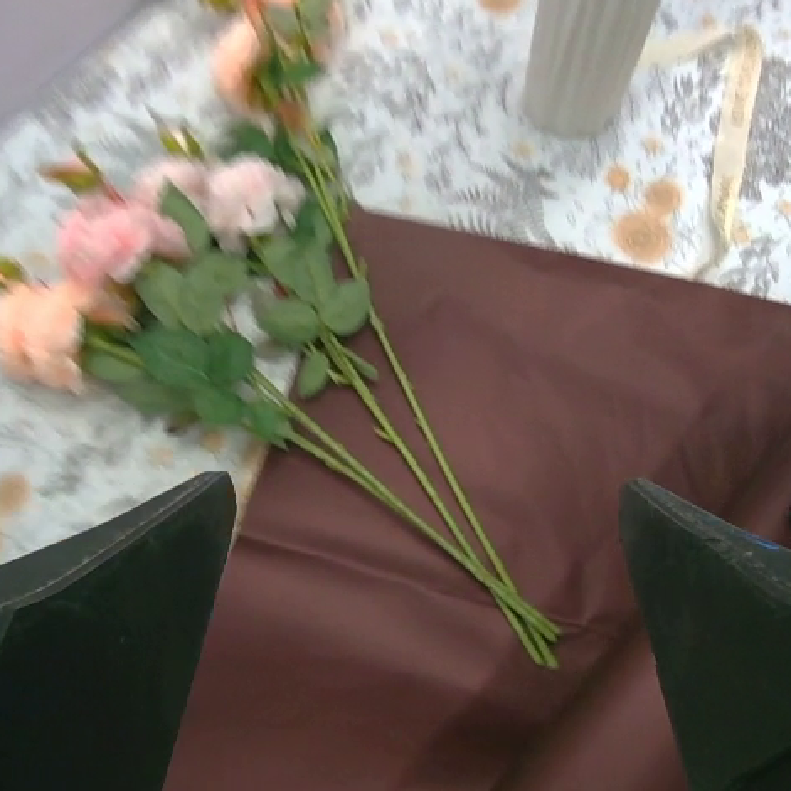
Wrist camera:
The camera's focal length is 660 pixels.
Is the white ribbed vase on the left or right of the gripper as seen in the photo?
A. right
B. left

A

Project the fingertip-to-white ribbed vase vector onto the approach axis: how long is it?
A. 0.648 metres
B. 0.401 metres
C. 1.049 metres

B

